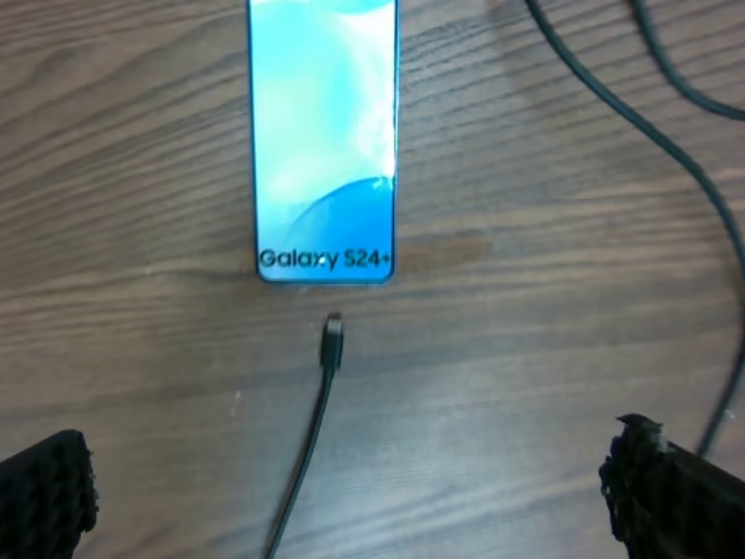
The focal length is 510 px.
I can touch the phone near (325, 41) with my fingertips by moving zero centimetres to the left, seven centimetres up and twenty-one centimetres forward.
